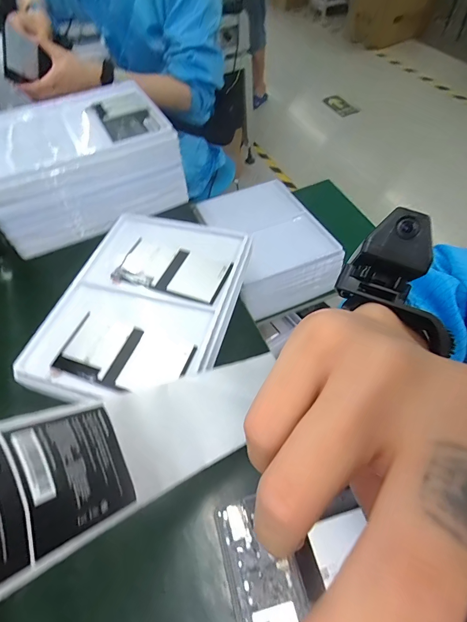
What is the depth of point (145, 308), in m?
0.49
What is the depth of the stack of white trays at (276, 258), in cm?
82.5
